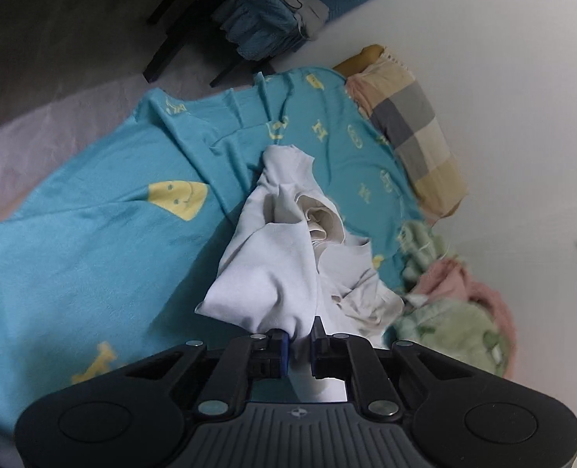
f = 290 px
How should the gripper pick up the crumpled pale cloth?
Pinch a fold and lift gently.

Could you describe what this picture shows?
A dark gripper reaches over a crumpled pale garment lying on a teal sheet with yellow patterns, with a checked pillow and other fabrics along the far side.

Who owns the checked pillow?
The photo can't tell us who owns it.

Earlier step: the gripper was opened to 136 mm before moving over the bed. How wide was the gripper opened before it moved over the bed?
It was opened to 136 mm.

Does the camera see pixel (416,310) from a shorter distance than pixel (174,73)? (yes/no)
yes

Say the depth of the teal bed sheet at (82,255). Round it.
about 20 cm

